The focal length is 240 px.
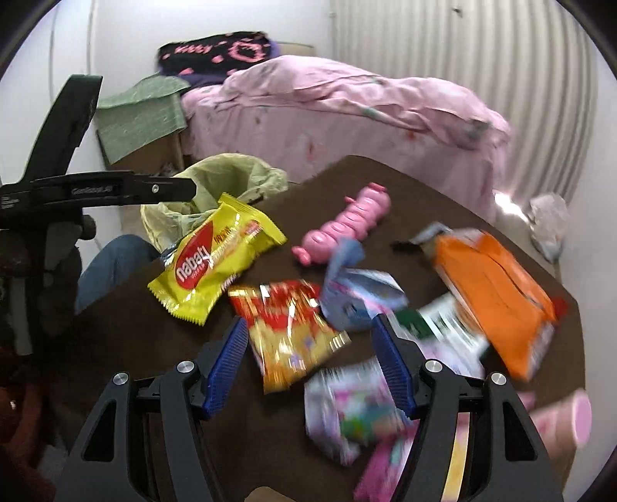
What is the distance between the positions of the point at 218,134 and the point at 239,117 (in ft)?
0.906

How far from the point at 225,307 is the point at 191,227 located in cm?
15.4

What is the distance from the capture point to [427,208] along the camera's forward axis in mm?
322

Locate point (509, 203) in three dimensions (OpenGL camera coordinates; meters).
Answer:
(1.835, 0.507, -1.562)

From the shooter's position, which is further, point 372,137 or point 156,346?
point 372,137

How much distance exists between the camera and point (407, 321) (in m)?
0.162

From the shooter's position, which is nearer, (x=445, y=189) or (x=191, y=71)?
(x=445, y=189)

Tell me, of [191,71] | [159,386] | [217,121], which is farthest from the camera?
[191,71]

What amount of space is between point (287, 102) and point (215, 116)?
2.036ft

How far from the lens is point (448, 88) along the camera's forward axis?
33.2 cm

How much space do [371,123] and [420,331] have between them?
505 mm

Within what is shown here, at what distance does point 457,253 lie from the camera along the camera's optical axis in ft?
0.601

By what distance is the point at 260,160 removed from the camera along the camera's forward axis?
401mm

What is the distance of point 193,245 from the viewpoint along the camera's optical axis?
0.596 feet

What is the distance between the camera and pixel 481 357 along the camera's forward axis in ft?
0.436

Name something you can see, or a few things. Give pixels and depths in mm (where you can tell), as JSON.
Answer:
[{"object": "yellow Nabati pack", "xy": [216, 255], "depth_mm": 191}, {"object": "blue-white pack", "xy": [359, 297], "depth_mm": 177}, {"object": "pink cup", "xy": [567, 417]}, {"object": "pink caterpillar toy", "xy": [347, 224], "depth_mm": 235}, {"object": "orange pack", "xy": [498, 294], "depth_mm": 161}]

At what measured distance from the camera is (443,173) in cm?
41.7

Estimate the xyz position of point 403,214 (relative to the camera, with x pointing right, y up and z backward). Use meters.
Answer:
(0.127, 0.061, -0.302)
